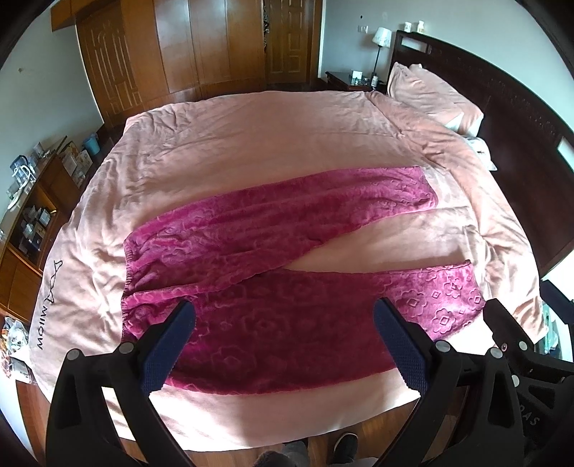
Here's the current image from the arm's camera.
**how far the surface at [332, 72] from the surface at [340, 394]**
My estimate is 2.489m.

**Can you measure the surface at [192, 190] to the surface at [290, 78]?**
~3.382m

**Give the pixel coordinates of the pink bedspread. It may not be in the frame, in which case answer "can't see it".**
[251, 144]

